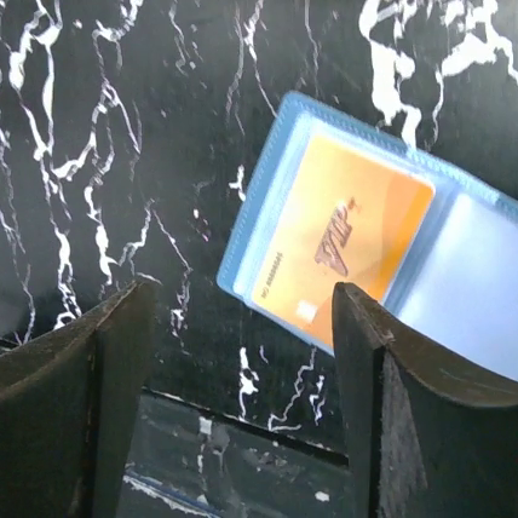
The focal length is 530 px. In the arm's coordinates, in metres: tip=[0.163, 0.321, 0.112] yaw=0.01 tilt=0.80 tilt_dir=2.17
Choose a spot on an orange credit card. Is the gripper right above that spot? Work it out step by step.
Orange credit card: at (357, 203)
Spot straight below the gripper: (344, 234)
Offset right in the image ≈ 0.006 m
Offset up in the image ≈ 0.014 m
Image right, in the arm's axes = (cos(yaw), sin(yaw)) = (cos(0.01), sin(0.01)) = (1.000, 0.010)
Image up, in the arm's axes = (-sin(yaw), cos(yaw)) = (-0.010, 1.000)
Move = offset right · image right + offset up · image up = 0.006 · (1.000, 0.010) + 0.014 · (-0.010, 1.000) = (0.006, 0.014) m
New position = tip + move = (0.163, 0.321) + (0.006, 0.014) = (0.169, 0.335) m
Length of the move = √(0.006² + 0.014²) = 0.015 m
Lined up (within 0.02 m)? 0.015 < 0.02, so yes
